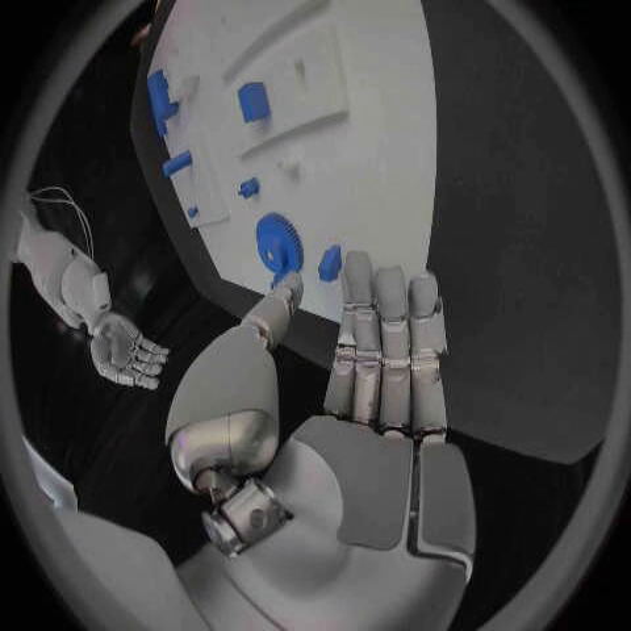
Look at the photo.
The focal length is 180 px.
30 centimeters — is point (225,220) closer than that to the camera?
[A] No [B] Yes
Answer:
B
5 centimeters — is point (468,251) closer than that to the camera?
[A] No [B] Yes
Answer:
A
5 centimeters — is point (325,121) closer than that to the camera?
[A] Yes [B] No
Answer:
B
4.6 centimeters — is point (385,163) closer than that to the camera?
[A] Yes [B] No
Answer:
B
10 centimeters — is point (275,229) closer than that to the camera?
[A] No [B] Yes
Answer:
A
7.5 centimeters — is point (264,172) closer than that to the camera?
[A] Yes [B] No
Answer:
B
